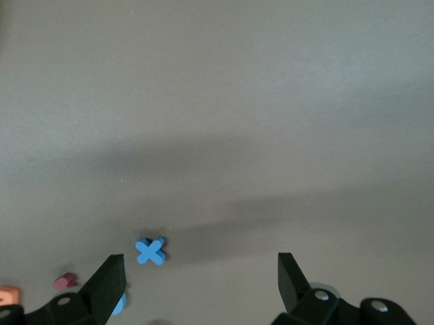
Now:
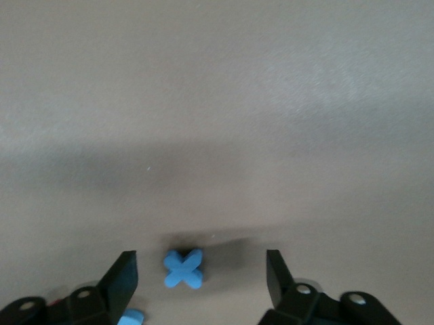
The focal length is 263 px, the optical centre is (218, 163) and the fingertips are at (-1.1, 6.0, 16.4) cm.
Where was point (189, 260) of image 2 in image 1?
[153, 244]
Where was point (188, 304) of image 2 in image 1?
[156, 276]
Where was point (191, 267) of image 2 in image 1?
[154, 249]
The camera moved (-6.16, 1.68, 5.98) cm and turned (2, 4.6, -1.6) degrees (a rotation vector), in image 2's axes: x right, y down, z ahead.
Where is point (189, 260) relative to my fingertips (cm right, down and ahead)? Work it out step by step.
Match in image 1: (153, 244)
Lens distortion: small
Without the rotation = (153, 244) rotated by (-2, -4.6, 1.6) degrees = (127, 254)
Disparity in x = 127 - 189 = -62 px
Pixels from centre = 127 - 218 = -91 px
Depth = (focal length × move right - pixels from centre × move ahead) / disparity = (263 × (-6.16) - (-91) × 5.98) / (-62) = (-1620.08 - (-544.18)) / (-62) = -1075.9 / (-62) = 17.4 cm
Right of the camera = (x - centre x) × depth / focal length = (189 - 218) × 17.4 / 263 = -1.9 cm
Down from the camera = (y - centre y) × depth / focal length = (260 - 163) × 17.4 / 263 = 6.4 cm
From the fingertips = (right, down, depth) - fingertips = (-1.9, 6.4, 17.4) - (-1.1, 6.0, 16.4) = (-0.8, 0.4, 1.0) cm
Is that point where the fingertips would close? maybe
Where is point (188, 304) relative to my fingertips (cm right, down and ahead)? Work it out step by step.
Match in image 1: (156, 276)
Lens distortion: small
Without the rotation = (156, 276) rotated by (-2, -4.6, 1.6) degrees = (129, 288)
Disparity in x = 129 - 188 = -59 px
Pixels from centre = 129 - 218 = -89 px
Depth = (focal length × move right - pixels from centre × move ahead) / disparity = (263 × (-6.16) - (-89) × 5.98) / (-59) = (-1620.08 - (-532.22)) / (-59) = -1087.86 / (-59) = 18.4 cm
Right of the camera = (x - centre x) × depth / focal length = (188 - 218) × 18.4 / 263 = -2.1 cm
Down from the camera = (y - centre y) × depth / focal length = (304 - 163) × 18.4 / 263 = 9.9 cm
From the fingertips = (right, down, depth) - fingertips = (-2.1, 9.9, 18.4) - (-1.1, 6.0, 16.4) = (-1.0, 3.9, 2.0) cm
Is that point where the fingertips would close? no
